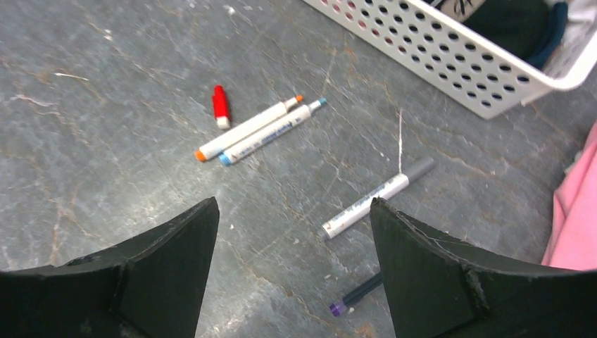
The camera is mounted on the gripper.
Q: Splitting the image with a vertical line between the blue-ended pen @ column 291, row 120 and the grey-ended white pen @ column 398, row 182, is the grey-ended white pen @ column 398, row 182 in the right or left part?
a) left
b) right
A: b
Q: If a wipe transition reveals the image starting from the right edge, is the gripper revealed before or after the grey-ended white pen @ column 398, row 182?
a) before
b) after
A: b
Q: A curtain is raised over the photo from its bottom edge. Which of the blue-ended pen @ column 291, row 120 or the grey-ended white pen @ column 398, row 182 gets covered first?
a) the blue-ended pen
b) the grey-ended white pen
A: b
